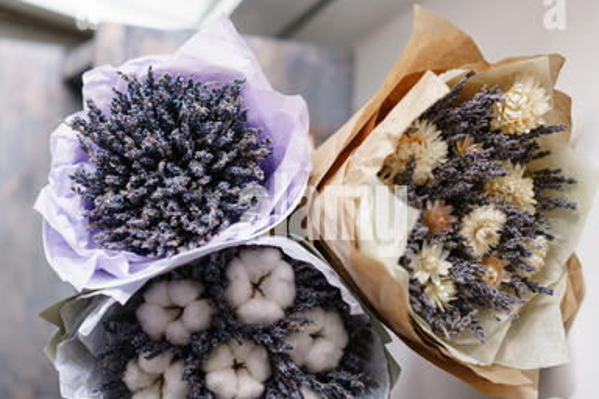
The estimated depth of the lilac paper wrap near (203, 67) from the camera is 0.59 m.
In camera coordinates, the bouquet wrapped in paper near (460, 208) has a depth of 0.59 m.
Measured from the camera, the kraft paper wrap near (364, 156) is 0.56 m away.
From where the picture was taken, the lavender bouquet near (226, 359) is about 0.56 m away.
